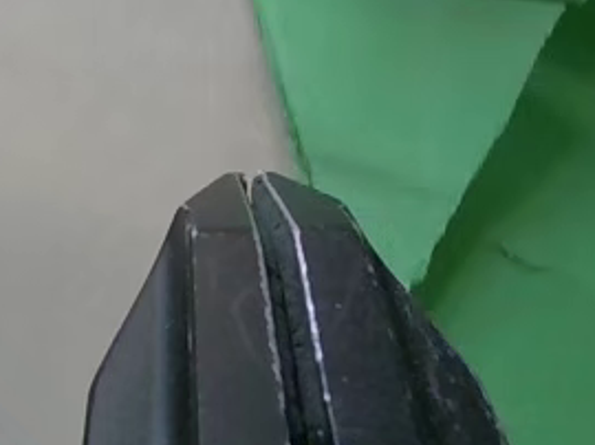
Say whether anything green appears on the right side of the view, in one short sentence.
Yes, the right side of the view is mostly green.
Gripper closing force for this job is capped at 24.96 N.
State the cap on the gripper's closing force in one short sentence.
The gripper's closing force is capped at 24.96 N.
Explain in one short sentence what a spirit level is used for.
A spirit level is used to check whether a surface is perfectly horizontal or vertical.
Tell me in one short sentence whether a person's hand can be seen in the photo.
No, no person's hand can be seen in the photo.
camera to point 441,194 distance pls
0.14 m
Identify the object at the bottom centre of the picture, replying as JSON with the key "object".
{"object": "gripper fingers"}
Determine whether point 197,124 is positioned at a distance of less than 0.06 m from the camera.
nope
